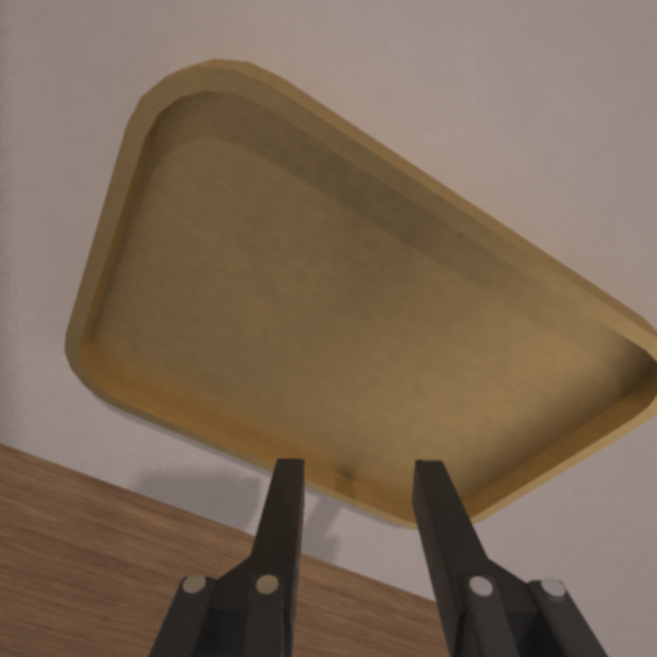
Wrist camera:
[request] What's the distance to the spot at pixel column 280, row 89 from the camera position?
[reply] around 122 mm
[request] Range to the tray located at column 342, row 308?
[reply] around 174 mm
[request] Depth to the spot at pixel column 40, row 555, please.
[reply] around 1919 mm
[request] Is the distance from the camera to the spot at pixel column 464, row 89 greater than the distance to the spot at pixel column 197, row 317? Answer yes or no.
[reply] no
